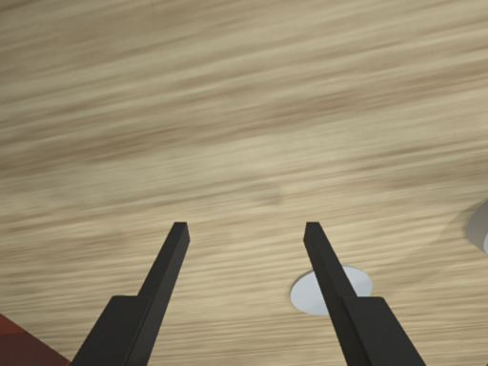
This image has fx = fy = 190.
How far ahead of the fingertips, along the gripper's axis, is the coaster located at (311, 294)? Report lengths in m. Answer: 0.035 metres forward.
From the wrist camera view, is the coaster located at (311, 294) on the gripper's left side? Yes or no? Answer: no
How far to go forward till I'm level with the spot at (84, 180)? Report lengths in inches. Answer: Looks like 1.4 inches.
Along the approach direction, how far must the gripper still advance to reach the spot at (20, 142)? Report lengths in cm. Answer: Estimated 3.6 centimetres.
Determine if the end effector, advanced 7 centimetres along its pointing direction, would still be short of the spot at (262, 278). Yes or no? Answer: no
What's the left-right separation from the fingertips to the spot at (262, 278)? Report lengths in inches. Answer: Around 0.8 inches right.
